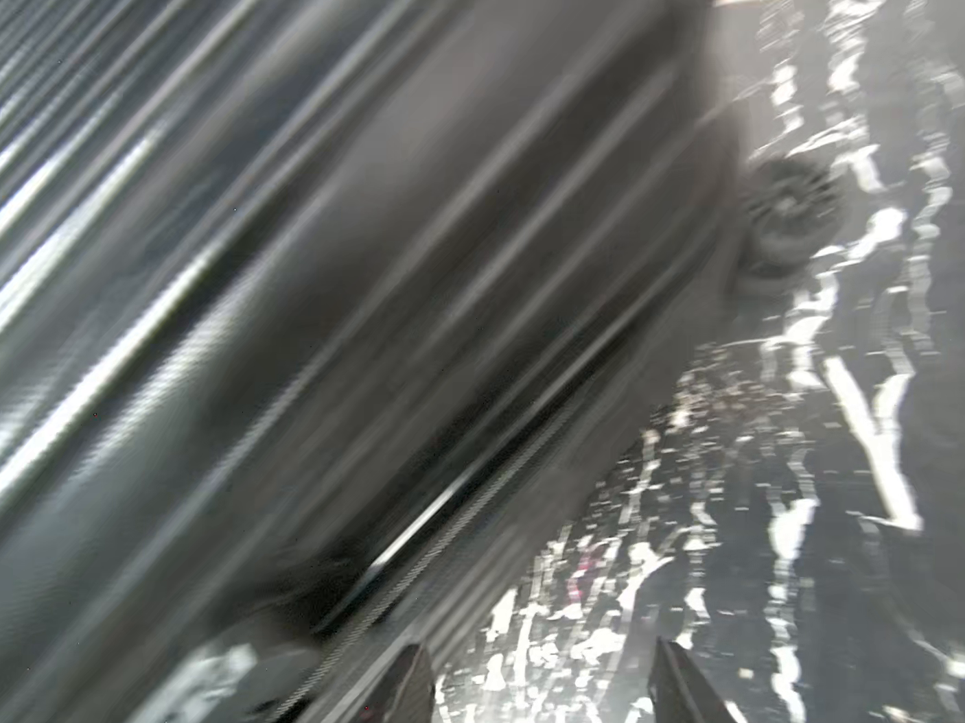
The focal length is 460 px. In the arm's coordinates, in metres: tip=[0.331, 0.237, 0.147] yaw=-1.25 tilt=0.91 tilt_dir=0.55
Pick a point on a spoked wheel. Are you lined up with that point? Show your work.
Spoked wheel: at (806, 185)
Spot straight below the gripper: (630, 642)
Gap right in the image ≈ 0.118 m
Gap up in the image ≈ 0.228 m
Image right, in the arm's axes = (cos(yaw), sin(yaw)) = (cos(-1.25), sin(-1.25)) = (0.315, -0.949)
Image up, in the arm's axes = (-sin(yaw), cos(yaw)) = (0.949, 0.315)
Move = gap right * image right + gap up * image up = 0.118 * (0.315, -0.949) + 0.228 * (0.949, 0.315) = (0.254, -0.040) m
Target = tip + move = (0.331, 0.237) + (0.254, -0.040) = (0.585, 0.197) m
Length of the move = sqrt(0.254^2 + (-0.040)^2) = 0.257 m
Lined up (within 0.02 m)? 0.257 >= 0.02, so no
